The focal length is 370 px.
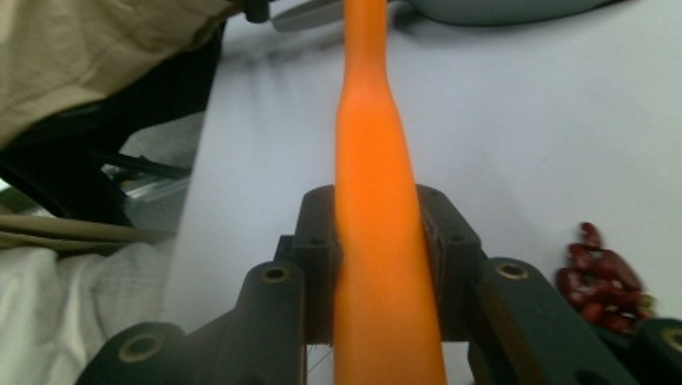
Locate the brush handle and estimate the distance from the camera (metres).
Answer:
(377,151), 0.090 metres

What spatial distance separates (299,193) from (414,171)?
65mm

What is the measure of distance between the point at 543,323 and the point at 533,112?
0.17 m

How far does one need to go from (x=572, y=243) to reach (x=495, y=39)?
17.3 cm

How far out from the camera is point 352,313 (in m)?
0.07

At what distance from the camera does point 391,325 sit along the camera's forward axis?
71 millimetres

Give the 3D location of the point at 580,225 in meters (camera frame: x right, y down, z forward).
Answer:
(0.096, 0.013, 0.146)

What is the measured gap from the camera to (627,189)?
0.497 feet

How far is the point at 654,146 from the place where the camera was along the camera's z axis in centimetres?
16.2

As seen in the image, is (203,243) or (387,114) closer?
(387,114)

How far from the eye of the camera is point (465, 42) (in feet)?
0.87

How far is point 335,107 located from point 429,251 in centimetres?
18.8

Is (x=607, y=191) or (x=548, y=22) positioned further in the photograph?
(x=548, y=22)

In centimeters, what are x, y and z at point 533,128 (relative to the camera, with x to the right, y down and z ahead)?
(10.0, -3.4, 19.0)

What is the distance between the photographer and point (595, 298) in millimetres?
121

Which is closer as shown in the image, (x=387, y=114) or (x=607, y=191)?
(x=387, y=114)

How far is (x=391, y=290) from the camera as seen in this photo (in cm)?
7.5

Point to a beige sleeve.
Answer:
(84,44)

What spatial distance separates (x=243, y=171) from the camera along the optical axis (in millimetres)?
235
